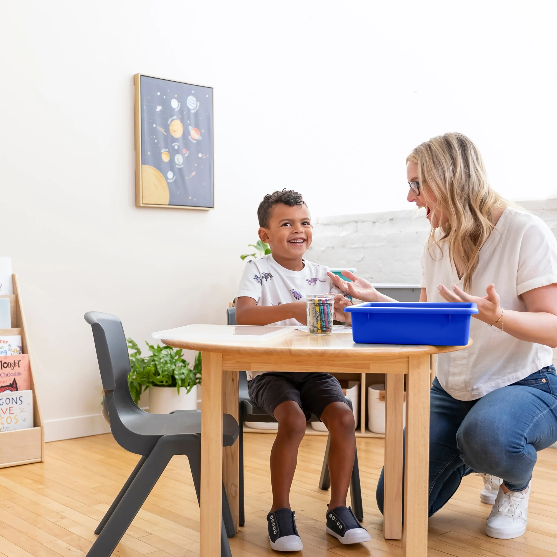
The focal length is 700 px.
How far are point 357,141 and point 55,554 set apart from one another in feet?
10.6

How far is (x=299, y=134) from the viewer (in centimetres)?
436

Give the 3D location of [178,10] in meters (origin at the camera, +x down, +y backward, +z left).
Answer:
(-1.42, -3.78, 0.53)

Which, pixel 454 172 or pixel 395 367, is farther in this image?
pixel 454 172

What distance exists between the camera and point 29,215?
10.7ft

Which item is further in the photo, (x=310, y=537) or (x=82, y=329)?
(x=82, y=329)

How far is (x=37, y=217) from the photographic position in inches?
129

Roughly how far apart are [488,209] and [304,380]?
2.44ft

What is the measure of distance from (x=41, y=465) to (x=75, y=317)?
0.79 m

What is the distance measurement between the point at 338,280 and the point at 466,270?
0.37 meters

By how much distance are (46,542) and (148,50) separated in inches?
101

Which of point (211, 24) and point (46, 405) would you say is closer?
point (46, 405)

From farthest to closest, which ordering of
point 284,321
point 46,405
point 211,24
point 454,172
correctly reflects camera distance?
point 211,24 > point 46,405 > point 284,321 > point 454,172

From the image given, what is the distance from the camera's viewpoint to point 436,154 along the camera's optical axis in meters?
2.01

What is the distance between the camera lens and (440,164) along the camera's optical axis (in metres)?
2.00

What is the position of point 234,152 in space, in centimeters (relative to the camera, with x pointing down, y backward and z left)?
(-72, -406, 25)

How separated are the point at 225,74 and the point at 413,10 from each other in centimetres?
123

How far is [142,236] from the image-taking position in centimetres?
366

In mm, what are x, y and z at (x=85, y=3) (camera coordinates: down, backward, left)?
(-1333, -3426, 938)

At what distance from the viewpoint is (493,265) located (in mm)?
2012

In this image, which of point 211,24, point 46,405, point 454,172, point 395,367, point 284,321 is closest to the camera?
point 395,367

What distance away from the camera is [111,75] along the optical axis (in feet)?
11.5

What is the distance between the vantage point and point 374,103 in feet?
14.6
